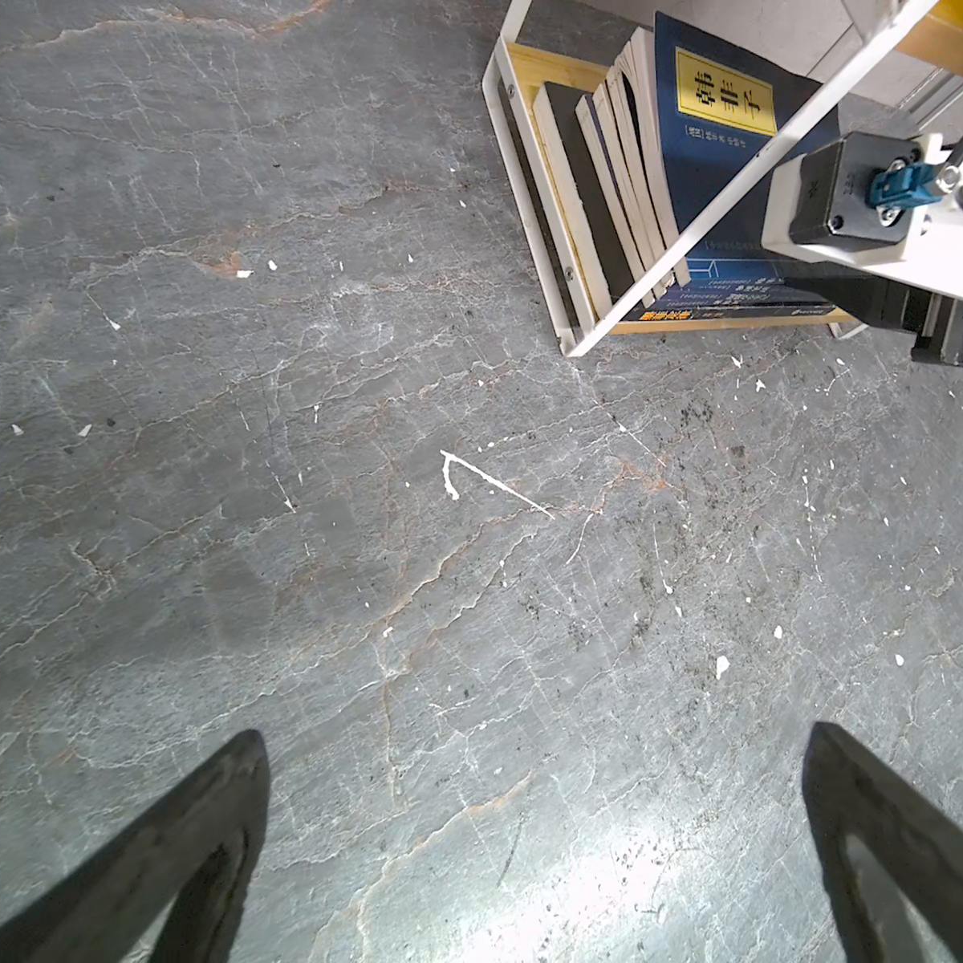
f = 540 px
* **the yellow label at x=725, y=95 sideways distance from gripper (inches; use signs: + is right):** 4
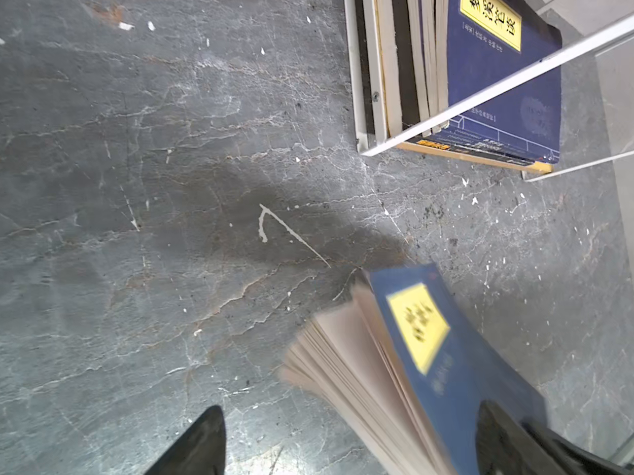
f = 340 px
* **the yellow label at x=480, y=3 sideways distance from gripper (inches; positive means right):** 4
